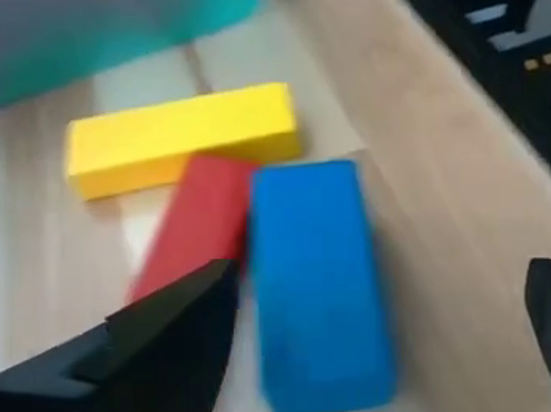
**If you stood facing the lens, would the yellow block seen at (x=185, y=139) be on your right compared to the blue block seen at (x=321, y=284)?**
yes

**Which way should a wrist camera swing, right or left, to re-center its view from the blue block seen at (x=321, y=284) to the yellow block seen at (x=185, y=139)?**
left

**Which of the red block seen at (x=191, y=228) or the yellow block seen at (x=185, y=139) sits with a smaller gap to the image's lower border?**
the red block

